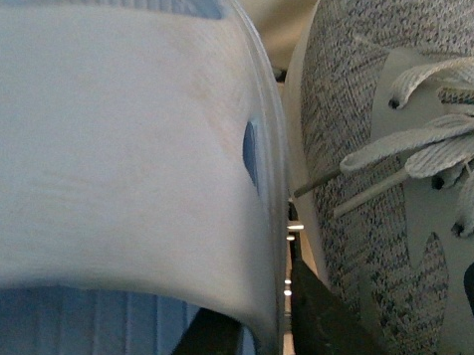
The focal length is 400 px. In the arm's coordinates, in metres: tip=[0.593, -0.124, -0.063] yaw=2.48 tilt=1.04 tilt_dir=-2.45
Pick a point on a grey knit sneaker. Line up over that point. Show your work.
Grey knit sneaker: pixel (386, 187)
Going straight down, the gripper lands at: (268, 270)
Error right in the image ≈ 0.024 m
Error up in the image ≈ 0.018 m
Image right, in the arm's axes = (cos(yaw), sin(yaw)) = (cos(2.48), sin(2.48)) = (-0.789, 0.614)
Image up, in the arm's axes = (-sin(yaw), cos(yaw)) = (-0.614, -0.789)
Move = error right × image right + error up × image up = 0.024 × (-0.789, 0.614) + 0.018 × (-0.614, -0.789) = (-0.030, 0.001) m
New position = tip + move = (0.593, -0.124) + (-0.030, 0.001) = (0.563, -0.123) m
Distance to move = √((-0.030)² + 0.001²) = 0.030 m
Lined up before the move (within 0.02 m)? 0.030 ≥ 0.02, so no
